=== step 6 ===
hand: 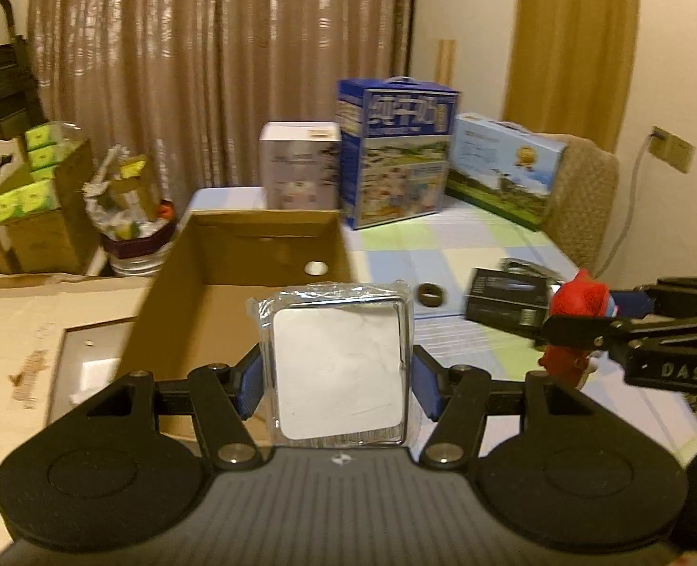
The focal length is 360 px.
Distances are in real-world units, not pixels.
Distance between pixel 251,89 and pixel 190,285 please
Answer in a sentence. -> The straight-line distance between pixel 251,89 and pixel 190,285 is 129.8cm.
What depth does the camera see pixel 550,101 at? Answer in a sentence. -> From the lens, pixel 550,101 is about 77.0cm away.
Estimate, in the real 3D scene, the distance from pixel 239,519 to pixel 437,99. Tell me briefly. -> Straight-line distance, pixel 239,519 to pixel 437,99: 69.2cm.
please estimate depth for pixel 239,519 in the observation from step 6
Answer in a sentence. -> From the look of it, pixel 239,519 in the observation from step 6 is 4.5cm from the camera.
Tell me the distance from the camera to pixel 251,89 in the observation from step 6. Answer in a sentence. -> Pixel 251,89 in the observation from step 6 sits 139.1cm from the camera.
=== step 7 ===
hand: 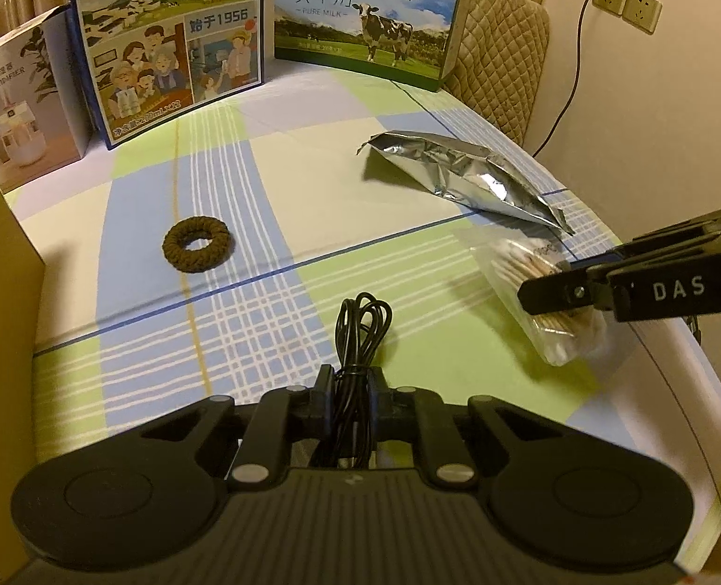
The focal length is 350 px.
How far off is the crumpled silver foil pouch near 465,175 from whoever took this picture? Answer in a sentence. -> The crumpled silver foil pouch near 465,175 has a depth from the camera of 26.1cm.
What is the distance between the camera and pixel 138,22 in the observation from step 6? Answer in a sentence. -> Along the camera's viewing axis, pixel 138,22 in the observation from step 6 is 104.6cm out.
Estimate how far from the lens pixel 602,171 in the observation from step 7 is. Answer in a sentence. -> From the lens, pixel 602,171 in the observation from step 7 is about 66.9cm away.
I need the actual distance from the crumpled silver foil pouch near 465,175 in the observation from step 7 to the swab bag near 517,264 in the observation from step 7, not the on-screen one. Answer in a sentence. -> The crumpled silver foil pouch near 465,175 in the observation from step 7 and the swab bag near 517,264 in the observation from step 7 are 11.5cm apart.
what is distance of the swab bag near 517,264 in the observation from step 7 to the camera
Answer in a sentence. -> The swab bag near 517,264 in the observation from step 7 has a depth from the camera of 17.6cm.
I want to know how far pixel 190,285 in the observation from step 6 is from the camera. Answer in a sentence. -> The camera is separated from pixel 190,285 in the observation from step 6 by 45.5cm.
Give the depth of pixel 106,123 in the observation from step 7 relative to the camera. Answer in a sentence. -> From where the picture was taken, pixel 106,123 in the observation from step 7 is about 27.0cm away.
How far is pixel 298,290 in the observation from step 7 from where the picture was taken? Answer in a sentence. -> In camera coordinates, pixel 298,290 in the observation from step 7 has a depth of 22.0cm.
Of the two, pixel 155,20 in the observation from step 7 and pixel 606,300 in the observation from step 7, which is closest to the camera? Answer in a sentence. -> Of pixel 155,20 in the observation from step 7 and pixel 606,300 in the observation from step 7, the lower depth value goes to pixel 606,300 in the observation from step 7.
